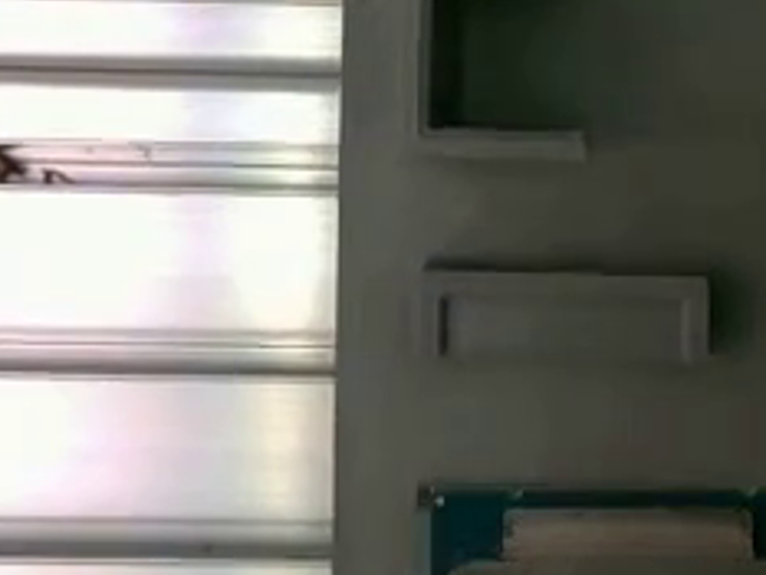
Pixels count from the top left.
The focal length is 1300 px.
the raised block real width (cm): 1.9
longest extent of the raised block (cm): 5.7
the raised block depth estimate (cm): 25.9
